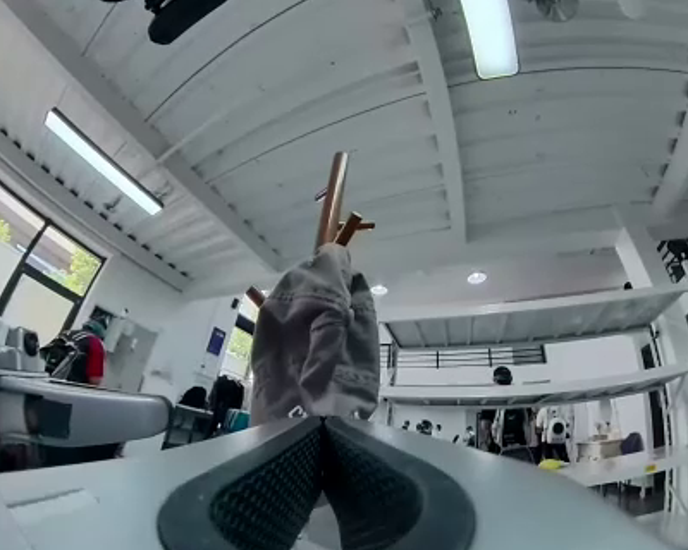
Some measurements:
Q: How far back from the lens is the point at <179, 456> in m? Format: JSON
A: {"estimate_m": 0.06}
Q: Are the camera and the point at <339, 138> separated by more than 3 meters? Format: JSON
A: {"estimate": false}
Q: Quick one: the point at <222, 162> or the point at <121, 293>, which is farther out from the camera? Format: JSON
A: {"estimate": "point at <121, 293>"}
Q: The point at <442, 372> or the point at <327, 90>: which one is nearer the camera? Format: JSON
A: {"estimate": "point at <327, 90>"}
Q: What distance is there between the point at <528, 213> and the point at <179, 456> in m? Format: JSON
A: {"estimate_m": 2.59}
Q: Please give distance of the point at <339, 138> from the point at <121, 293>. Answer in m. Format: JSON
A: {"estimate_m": 3.44}
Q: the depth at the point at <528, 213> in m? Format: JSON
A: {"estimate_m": 1.99}
